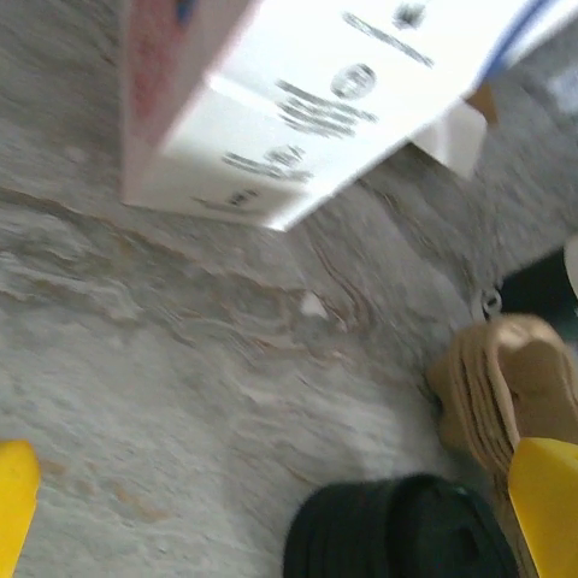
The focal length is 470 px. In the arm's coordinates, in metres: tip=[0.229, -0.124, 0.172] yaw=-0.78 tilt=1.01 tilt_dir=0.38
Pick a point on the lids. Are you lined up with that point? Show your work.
Lids: pixel (399, 530)
Where the gripper would land, going straight down: (87, 493)
Gap right in the image ~ 0.126 m
Gap up in the image ~ -0.015 m
Image right, in the arm's axes = (cos(yaw), sin(yaw)) = (cos(-0.78), sin(-0.78)) = (0.711, -0.703)
Image up, in the arm's axes = (-sin(yaw), cos(yaw)) = (0.703, 0.711)
Move = gap right * image right + gap up * image up = 0.126 * (0.711, -0.703) + (-0.015) * (0.703, 0.711) = (0.079, -0.099) m
Target = tip + move = (0.229, -0.124) + (0.079, -0.099) = (0.308, -0.223) m
Length of the move = sqrt(0.079**2 + (-0.099)**2) = 0.127 m
Lined up (within 0.02 m)? 0.127 >= 0.02, so no
